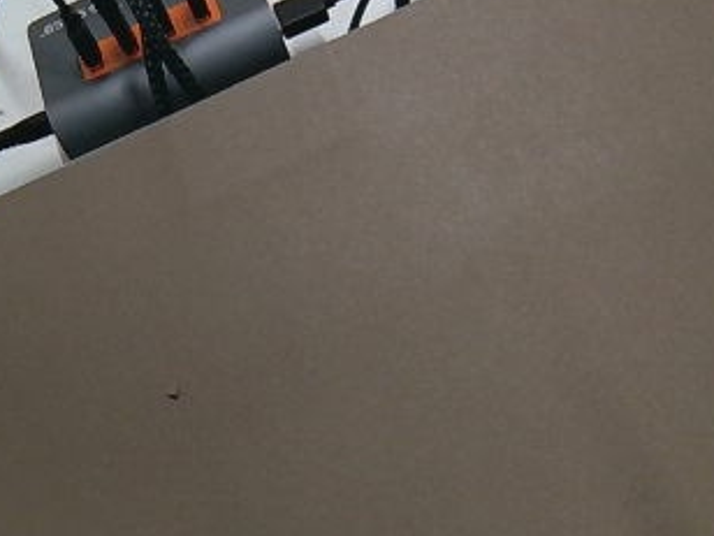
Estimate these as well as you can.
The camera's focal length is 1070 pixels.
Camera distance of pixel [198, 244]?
31 cm
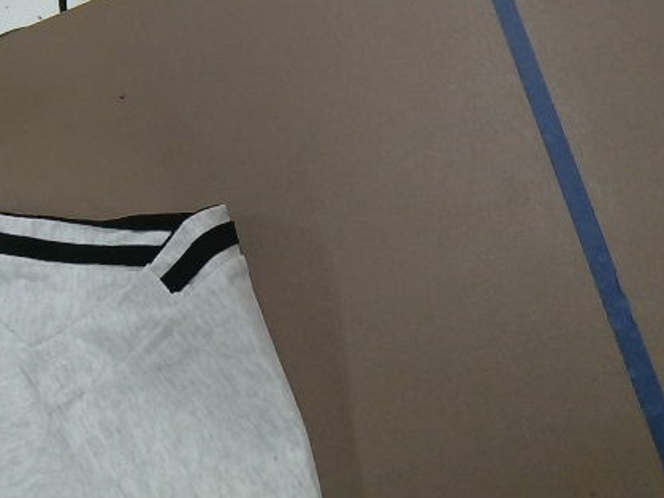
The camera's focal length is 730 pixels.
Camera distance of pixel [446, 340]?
33 cm
